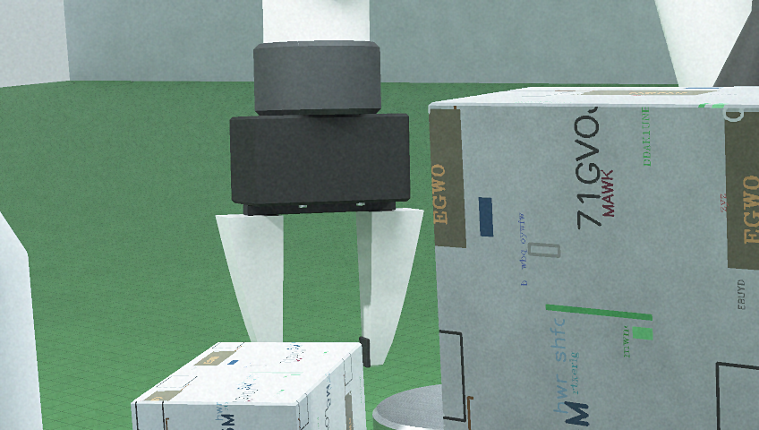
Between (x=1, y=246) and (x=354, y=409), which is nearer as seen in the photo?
(x=1, y=246)

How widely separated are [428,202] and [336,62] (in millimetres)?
1311

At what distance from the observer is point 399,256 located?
0.921 metres

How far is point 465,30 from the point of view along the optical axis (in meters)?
4.545

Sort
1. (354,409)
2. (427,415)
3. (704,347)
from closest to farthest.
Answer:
(704,347)
(354,409)
(427,415)

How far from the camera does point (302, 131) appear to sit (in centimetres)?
88.0

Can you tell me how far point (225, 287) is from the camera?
1647 millimetres

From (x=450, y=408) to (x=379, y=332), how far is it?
43.8cm

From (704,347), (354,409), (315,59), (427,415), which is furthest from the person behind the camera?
(315,59)

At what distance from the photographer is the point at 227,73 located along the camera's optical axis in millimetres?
5260

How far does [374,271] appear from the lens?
917mm

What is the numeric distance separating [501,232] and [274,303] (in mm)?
447

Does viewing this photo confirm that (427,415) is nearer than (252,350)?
No

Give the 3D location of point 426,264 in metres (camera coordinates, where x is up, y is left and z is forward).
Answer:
(-0.053, -0.050, 1.714)

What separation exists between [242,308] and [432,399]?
21.7 cm

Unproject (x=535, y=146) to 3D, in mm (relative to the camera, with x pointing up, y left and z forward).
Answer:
(19, -44, 453)

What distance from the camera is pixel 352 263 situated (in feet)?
5.721

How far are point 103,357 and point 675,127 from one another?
0.993m

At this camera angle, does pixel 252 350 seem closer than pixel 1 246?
No

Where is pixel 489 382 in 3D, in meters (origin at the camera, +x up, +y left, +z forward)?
(-0.050, -0.033, 0.475)

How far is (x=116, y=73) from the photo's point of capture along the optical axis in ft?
18.571

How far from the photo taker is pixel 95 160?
2.971 meters

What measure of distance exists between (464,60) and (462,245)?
412.2 cm
